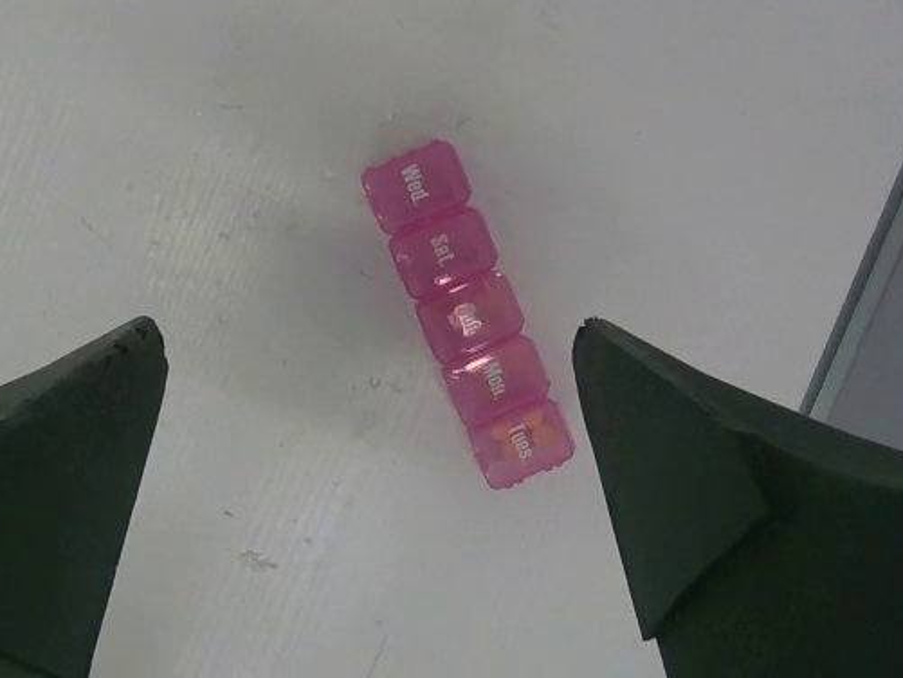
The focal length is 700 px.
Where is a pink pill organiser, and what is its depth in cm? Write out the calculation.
Position in the image: (465, 339)
Edges: (403, 156), (534, 472)
Apparent span = √((534 − 403)² + (472 − 156)²) = 342 px
Real span ≈ 13.9 cm
Distance = focal length × real span ÷ apparent span = 700 × 13.9 ÷ 342 = 28.5 cm
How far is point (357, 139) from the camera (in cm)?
29.8
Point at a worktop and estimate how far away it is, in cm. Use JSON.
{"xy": [71, 29], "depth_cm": 29.1}
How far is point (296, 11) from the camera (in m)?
0.295
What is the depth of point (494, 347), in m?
0.282
